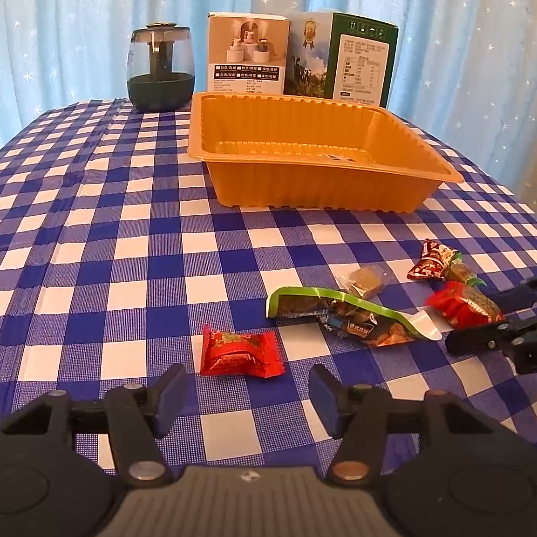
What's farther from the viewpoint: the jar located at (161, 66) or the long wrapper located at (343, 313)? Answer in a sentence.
Between the jar located at (161, 66) and the long wrapper located at (343, 313), the greater distance from the camera belongs to the jar.
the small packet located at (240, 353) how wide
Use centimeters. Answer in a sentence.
Width-wise, the small packet located at (240, 353) comes in at 2.3cm.
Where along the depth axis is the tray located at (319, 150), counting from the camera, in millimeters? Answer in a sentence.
From the viewpoint of this photo, the tray located at (319, 150) is 442mm away.
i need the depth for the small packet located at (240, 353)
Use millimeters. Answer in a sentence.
The small packet located at (240, 353) sits 189mm from the camera.
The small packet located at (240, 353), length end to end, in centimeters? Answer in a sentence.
The longest visible dimension of the small packet located at (240, 353) is 4.7cm.
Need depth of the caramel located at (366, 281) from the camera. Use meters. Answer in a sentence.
The z-distance from the camera to the caramel located at (366, 281) is 0.252m.
